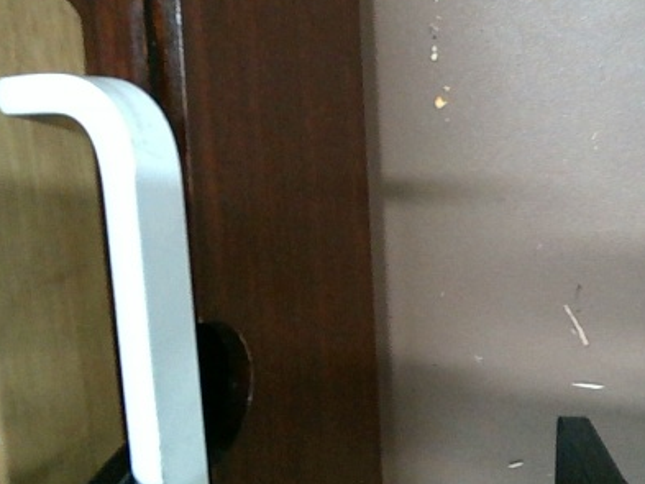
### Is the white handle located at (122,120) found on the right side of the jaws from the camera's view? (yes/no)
no

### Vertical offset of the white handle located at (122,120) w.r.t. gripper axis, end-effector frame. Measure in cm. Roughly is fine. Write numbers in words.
up by eight centimetres

